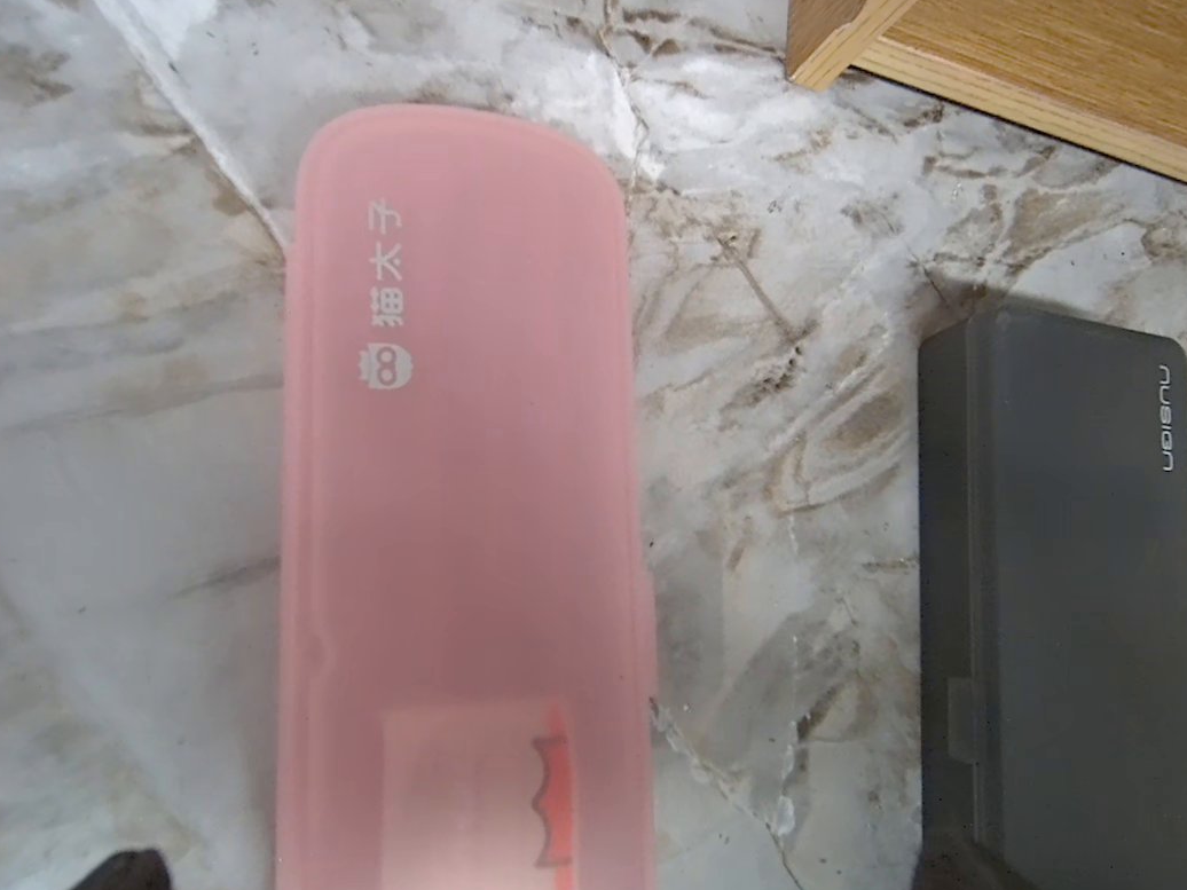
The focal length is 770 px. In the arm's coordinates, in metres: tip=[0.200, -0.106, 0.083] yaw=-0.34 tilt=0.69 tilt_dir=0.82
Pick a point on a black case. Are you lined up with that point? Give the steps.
Black case: pixel (1066, 631)
Where the gripper would land if it went straight down: (452, 773)
Offset right in the picture ≈ 0.148 m
Offset up in the picture ≈ 0.022 m
Picture right, in the arm's axes = (cos(yaw), sin(yaw)) = (cos(-0.34), sin(-0.34)) = (0.943, -0.333)
Picture up, in the arm's axes = (-sin(yaw), cos(yaw)) = (0.333, 0.943)
Move = offset right × picture right + offset up × picture up = 0.148 × (0.943, -0.333) + 0.022 × (0.333, 0.943) = (0.147, -0.029) m
Goal = tip + move = (0.200, -0.106) + (0.147, -0.029) = (0.347, -0.135) m
Distance to move = √(0.147² + (-0.029)²) = 0.150 m
Lined up (within 0.02 m)? 0.150 ≥ 0.02, so no
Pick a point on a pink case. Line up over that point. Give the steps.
Pink case: pixel (470, 640)
Where the gripper would land if it went straight down: (452, 773)
Offset right in the picture ≈ 0.003 m
Offset up in the picture ≈ 0.023 m
Picture right, in the arm's axes = (cos(yaw), sin(yaw)) = (cos(-0.34), sin(-0.34)) = (0.943, -0.333)
Picture up, in the arm's axes = (-sin(yaw), cos(yaw)) = (0.333, 0.943)
Move = offset right × picture right + offset up × picture up = 0.003 × (0.943, -0.333) + 0.023 × (0.333, 0.943) = (0.010, 0.021) m
Goal = tip + move = (0.200, -0.106) + (0.010, 0.021) = (0.210, -0.085) m
Distance to move = √(0.010² + 0.021²) = 0.023 m
Lined up already (within 0.02 m)? 0.023 ≥ 0.02, so no
